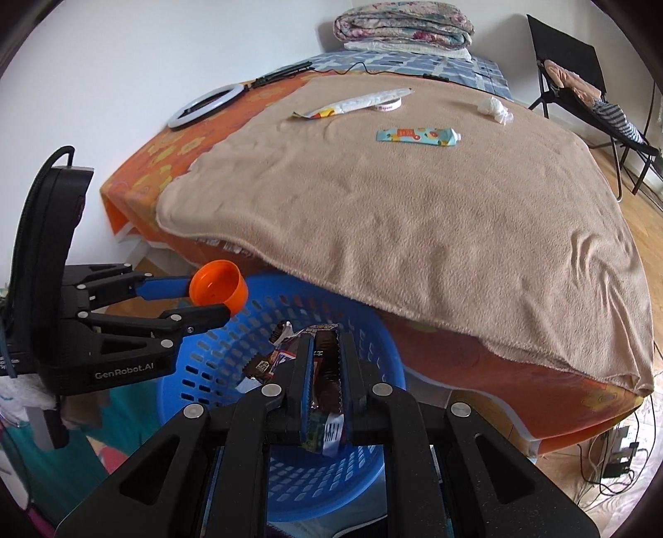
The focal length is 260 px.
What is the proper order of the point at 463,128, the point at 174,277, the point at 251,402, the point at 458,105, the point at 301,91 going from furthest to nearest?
1. the point at 301,91
2. the point at 458,105
3. the point at 463,128
4. the point at 174,277
5. the point at 251,402

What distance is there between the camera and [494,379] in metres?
0.204

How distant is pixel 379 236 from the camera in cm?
19.7

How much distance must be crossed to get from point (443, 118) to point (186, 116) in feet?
1.937

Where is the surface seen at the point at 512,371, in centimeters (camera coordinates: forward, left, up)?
(16.9, -16.5, -8.6)

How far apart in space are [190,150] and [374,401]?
0.502 m

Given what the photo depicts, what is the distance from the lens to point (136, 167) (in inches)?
17.90

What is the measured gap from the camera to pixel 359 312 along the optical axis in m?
0.231

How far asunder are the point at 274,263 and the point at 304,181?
10.1 centimetres

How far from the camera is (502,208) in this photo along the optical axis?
7.54 inches

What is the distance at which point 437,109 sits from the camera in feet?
1.038

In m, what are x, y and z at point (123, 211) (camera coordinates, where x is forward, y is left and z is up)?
(0.469, 0.502, 0.157)

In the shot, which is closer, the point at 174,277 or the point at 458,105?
the point at 174,277

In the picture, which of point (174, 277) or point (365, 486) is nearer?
point (365, 486)

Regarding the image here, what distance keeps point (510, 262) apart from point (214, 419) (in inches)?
8.47

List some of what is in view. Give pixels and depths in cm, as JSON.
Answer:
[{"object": "tissue wad", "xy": [495, 108], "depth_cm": 27.4}, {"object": "turquoise wrapper", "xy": [416, 137], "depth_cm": 25.8}, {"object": "long white wrapper", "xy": [352, 102], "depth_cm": 31.8}]

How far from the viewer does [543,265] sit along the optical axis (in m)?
0.157

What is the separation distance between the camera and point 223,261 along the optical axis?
0.195 meters
